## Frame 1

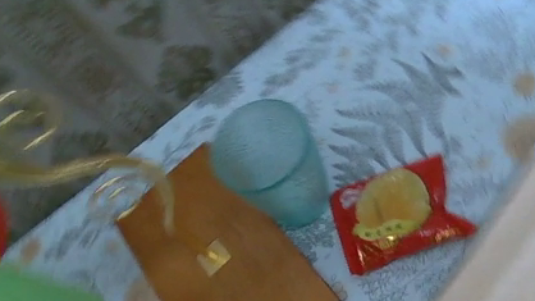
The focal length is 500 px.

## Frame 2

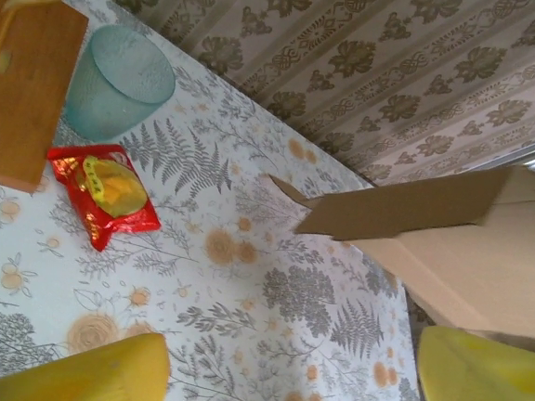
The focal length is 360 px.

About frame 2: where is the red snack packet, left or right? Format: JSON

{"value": "left"}

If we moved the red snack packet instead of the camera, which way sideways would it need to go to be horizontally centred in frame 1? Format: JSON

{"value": "left"}

